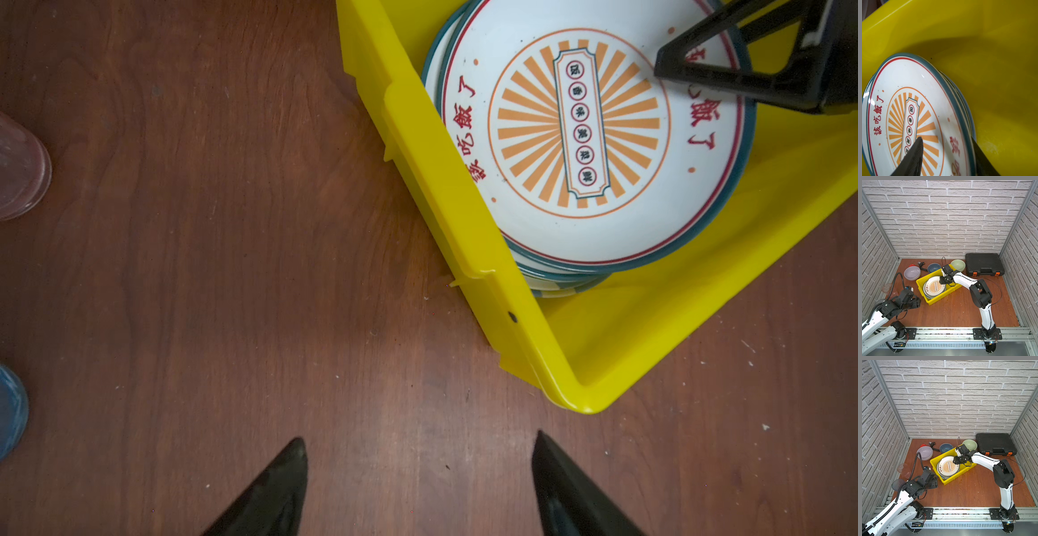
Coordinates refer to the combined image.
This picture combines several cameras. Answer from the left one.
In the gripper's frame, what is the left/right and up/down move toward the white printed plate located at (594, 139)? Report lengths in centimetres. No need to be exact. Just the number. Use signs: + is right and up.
(12, 8)
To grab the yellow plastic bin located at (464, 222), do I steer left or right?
right
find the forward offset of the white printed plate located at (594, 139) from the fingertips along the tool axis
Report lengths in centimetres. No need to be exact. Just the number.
16
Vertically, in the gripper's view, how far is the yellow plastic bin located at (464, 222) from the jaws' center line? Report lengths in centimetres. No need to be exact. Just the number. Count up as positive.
5
